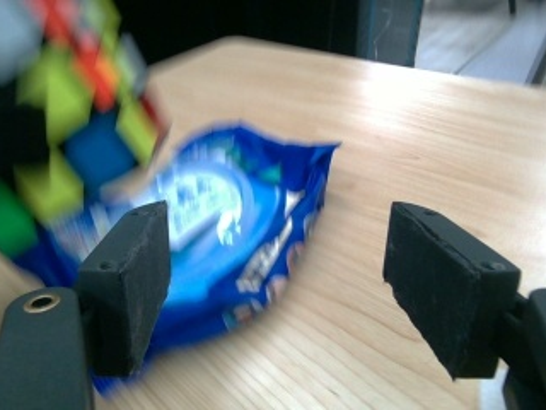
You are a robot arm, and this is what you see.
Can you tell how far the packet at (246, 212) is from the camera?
about 235 millimeters
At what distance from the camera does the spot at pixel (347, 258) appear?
about 236 millimeters
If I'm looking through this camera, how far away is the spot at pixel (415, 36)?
about 1797 millimeters
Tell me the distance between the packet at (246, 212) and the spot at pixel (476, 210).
about 158 millimeters
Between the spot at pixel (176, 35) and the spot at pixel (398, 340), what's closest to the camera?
the spot at pixel (398, 340)
